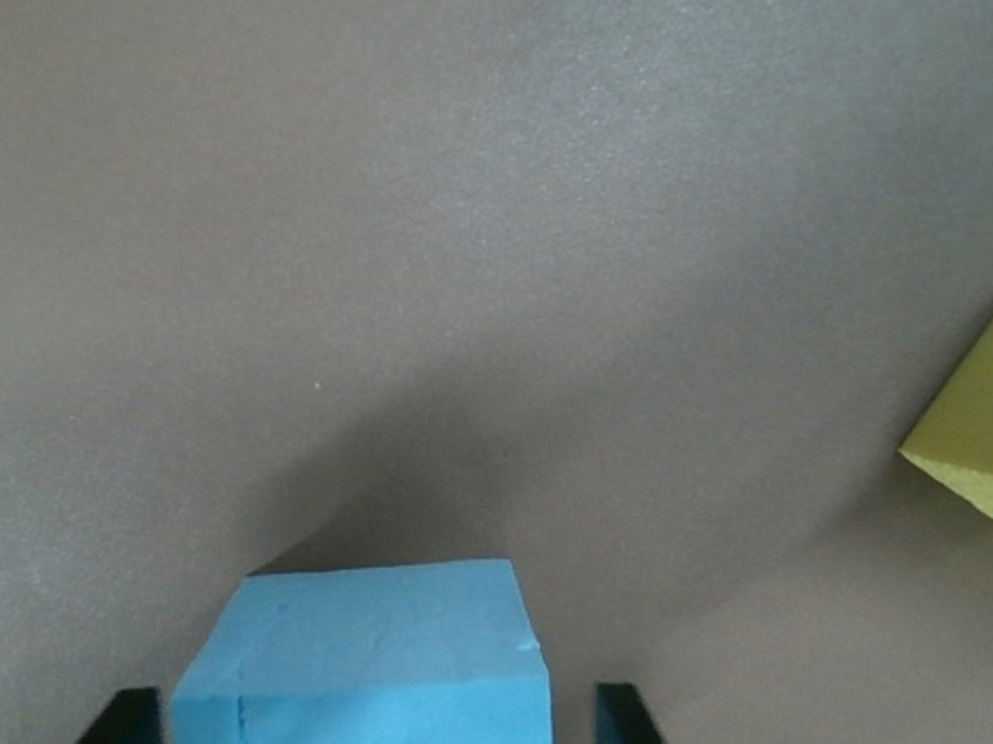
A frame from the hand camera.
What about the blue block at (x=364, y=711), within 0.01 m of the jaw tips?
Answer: Nope
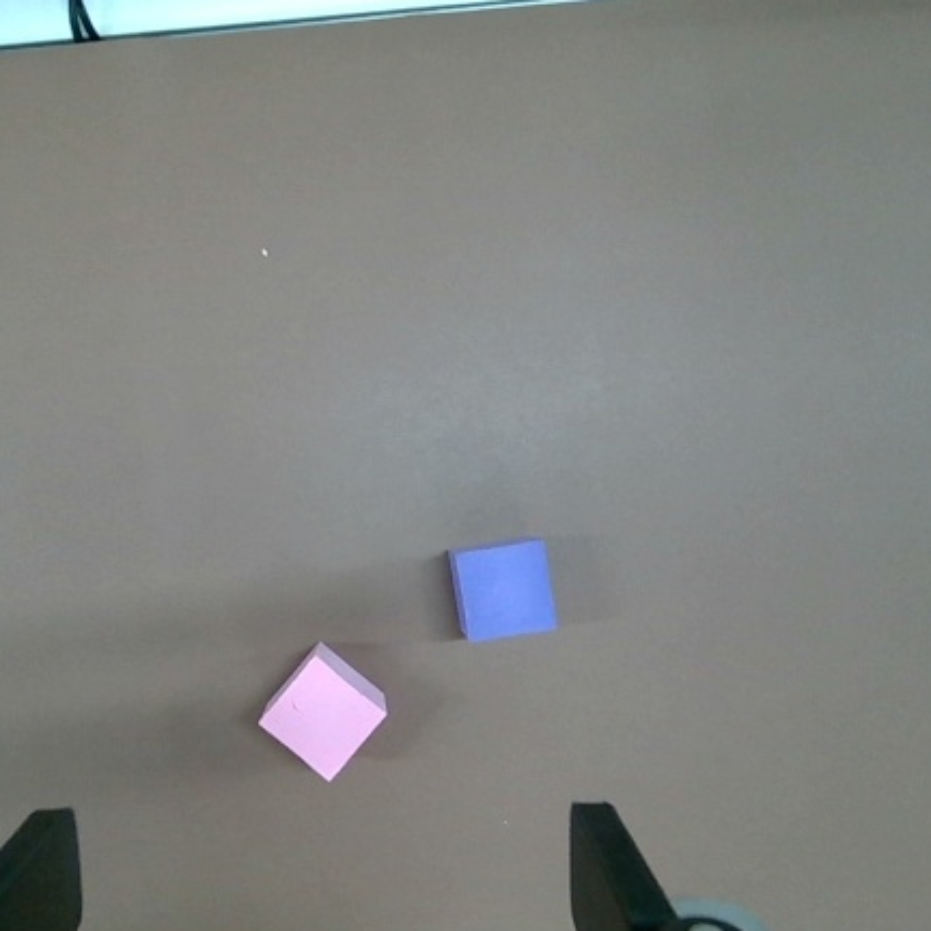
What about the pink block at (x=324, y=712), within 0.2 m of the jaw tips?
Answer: Nope
